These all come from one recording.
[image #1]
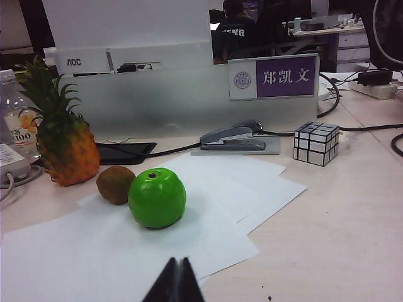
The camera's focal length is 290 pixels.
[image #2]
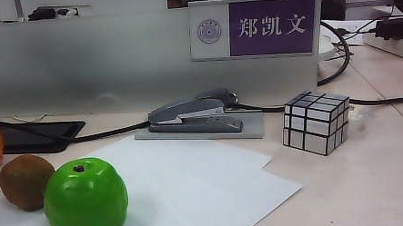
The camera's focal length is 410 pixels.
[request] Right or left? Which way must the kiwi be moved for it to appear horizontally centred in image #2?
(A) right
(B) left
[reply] A
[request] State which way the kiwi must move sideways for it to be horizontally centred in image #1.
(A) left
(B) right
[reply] B
